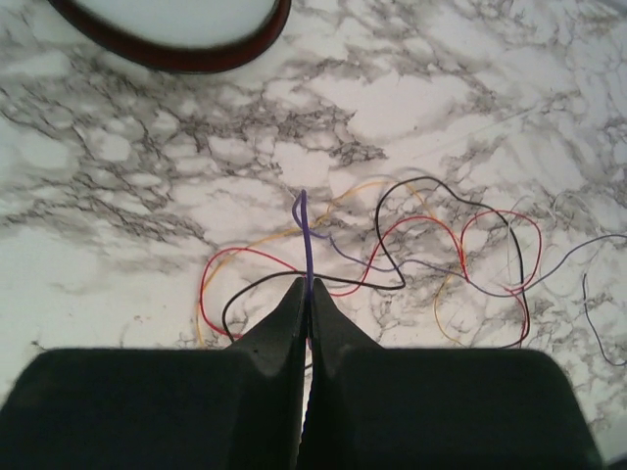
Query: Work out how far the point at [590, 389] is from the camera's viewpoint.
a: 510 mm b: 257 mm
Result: a
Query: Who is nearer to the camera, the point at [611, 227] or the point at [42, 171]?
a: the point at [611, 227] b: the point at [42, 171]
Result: b
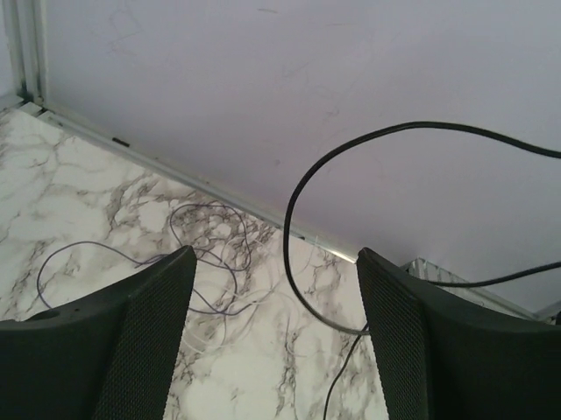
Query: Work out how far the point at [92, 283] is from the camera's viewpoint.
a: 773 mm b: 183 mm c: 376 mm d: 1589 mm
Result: c
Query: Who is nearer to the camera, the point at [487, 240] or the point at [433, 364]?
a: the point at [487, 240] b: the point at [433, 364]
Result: b
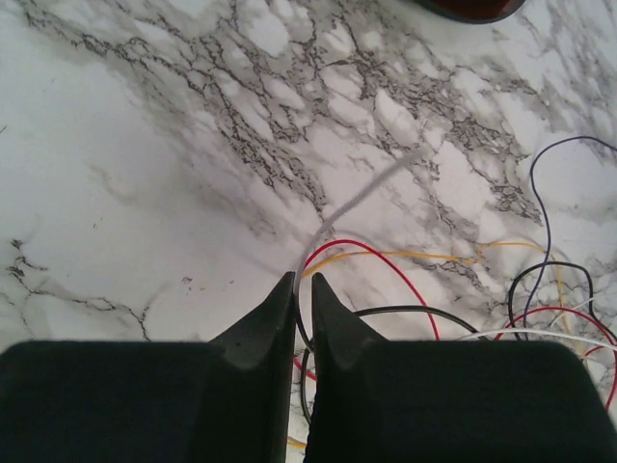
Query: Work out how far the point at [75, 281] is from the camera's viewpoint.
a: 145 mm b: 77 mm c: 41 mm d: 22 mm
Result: a
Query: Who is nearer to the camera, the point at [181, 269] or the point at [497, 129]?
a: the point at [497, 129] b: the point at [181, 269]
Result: b
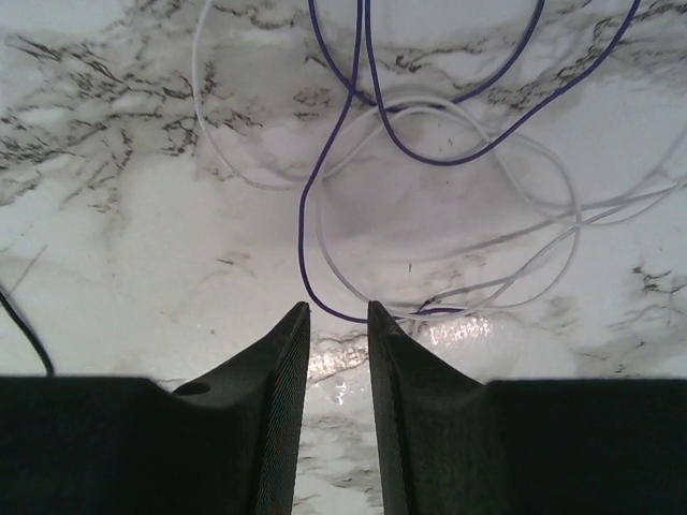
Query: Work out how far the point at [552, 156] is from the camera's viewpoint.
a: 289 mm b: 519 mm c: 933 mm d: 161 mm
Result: d
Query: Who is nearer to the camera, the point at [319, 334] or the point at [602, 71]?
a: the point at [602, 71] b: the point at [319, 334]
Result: a
